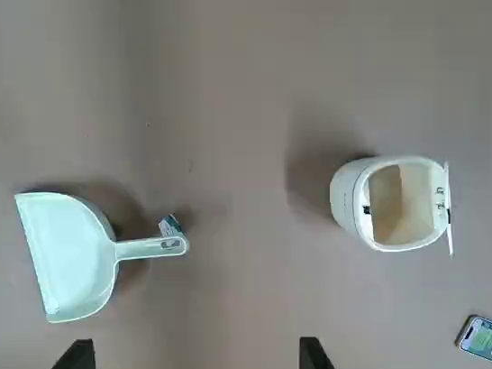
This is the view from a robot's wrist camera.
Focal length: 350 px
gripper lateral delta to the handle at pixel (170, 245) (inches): 2.7 to the left
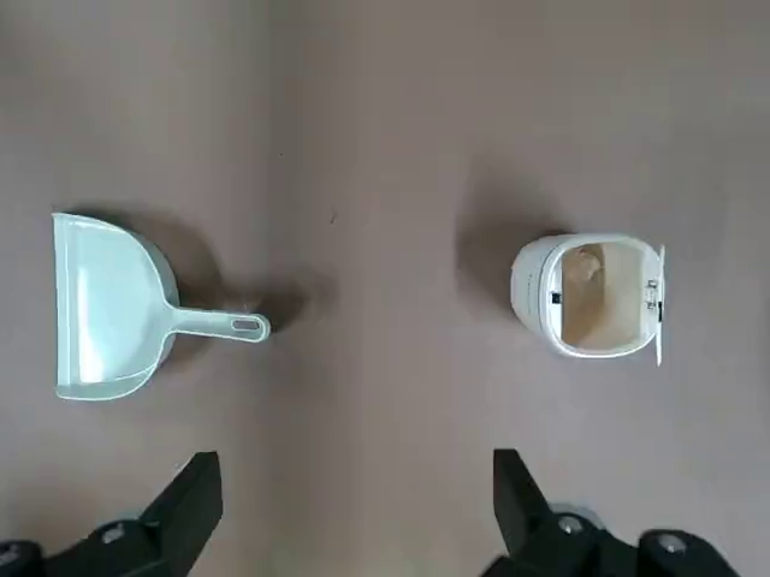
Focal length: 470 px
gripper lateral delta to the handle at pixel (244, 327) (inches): 6.3 to the left
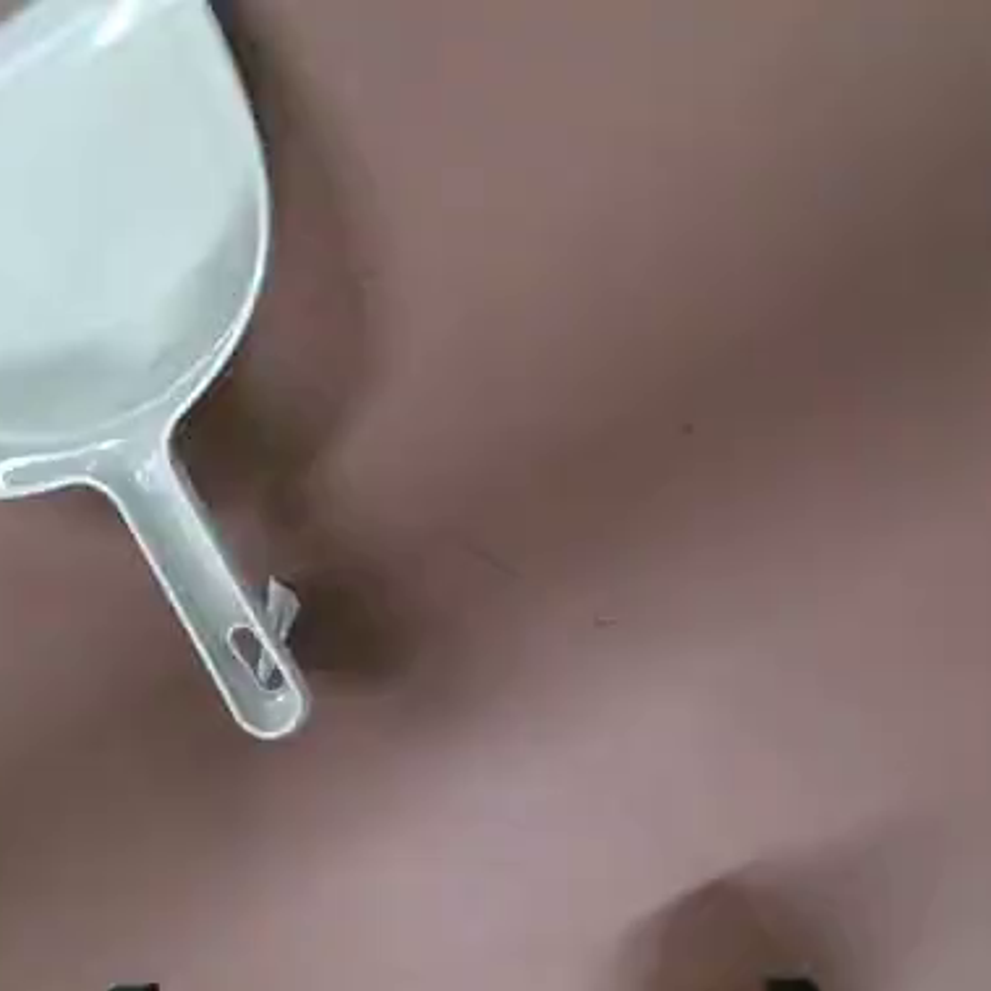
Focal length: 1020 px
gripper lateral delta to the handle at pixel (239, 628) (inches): 4.5 to the left
